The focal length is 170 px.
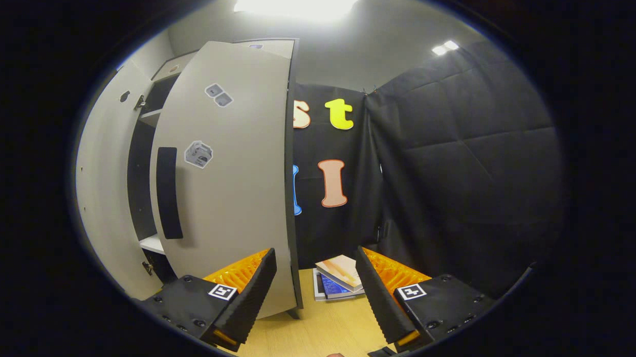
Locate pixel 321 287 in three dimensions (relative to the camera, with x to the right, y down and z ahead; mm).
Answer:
(14, 525, 550)

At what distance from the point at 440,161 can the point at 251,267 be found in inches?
29.83

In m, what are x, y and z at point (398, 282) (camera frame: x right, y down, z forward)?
(0.052, 0.075, 0.075)

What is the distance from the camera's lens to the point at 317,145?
3.230 ft

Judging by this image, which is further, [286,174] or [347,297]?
[347,297]

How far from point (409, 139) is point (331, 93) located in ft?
2.220

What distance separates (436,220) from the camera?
0.591m

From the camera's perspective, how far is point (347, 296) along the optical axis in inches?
19.45

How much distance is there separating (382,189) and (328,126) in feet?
1.896

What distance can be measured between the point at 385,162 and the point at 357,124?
1.204 ft

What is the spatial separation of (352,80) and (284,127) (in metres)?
1.128

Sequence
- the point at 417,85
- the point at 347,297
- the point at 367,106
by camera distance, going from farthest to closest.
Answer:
the point at 367,106
the point at 417,85
the point at 347,297

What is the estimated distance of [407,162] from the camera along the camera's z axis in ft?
2.500

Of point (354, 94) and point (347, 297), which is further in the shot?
point (354, 94)

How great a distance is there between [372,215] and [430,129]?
68.6 centimetres

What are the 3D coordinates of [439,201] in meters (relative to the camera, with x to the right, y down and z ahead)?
(0.534, 0.111, 0.568)

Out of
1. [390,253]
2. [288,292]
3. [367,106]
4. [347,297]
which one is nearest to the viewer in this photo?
[288,292]

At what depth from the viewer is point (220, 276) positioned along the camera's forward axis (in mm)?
79

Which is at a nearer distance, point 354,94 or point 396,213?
point 396,213

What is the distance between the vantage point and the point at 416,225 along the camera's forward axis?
2.343 feet

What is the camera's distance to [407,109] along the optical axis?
0.714 metres

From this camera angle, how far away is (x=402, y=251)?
0.807 meters

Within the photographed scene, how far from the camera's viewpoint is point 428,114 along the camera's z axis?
58.8 cm
